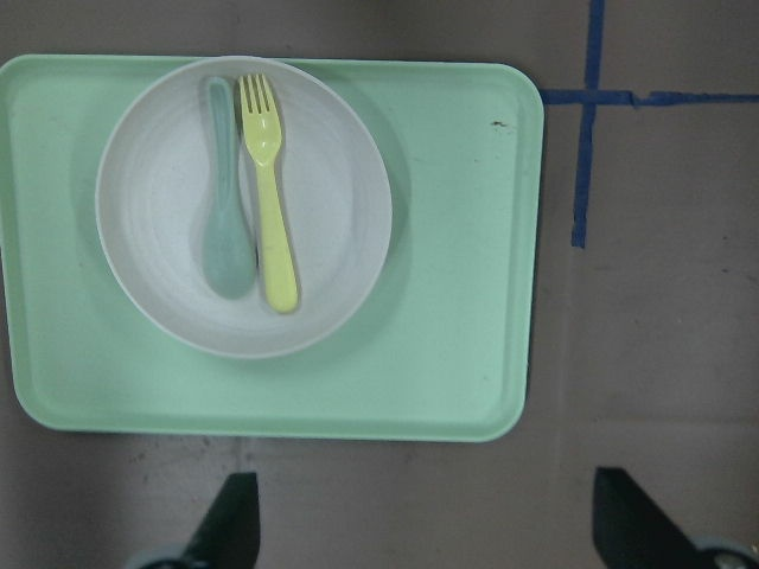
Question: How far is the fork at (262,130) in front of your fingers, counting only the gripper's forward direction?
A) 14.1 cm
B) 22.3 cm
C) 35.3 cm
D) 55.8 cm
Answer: B

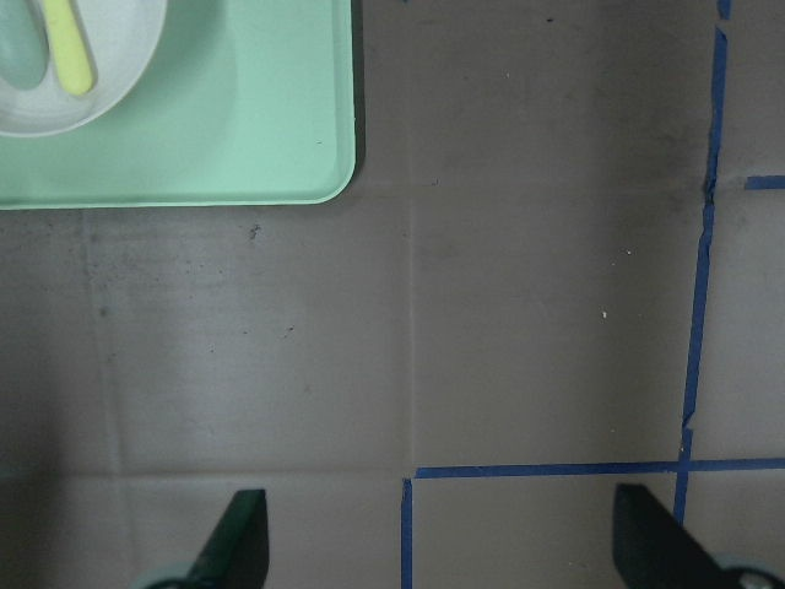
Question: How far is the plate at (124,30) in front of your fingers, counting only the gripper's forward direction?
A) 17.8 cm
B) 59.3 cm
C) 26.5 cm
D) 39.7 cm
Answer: C

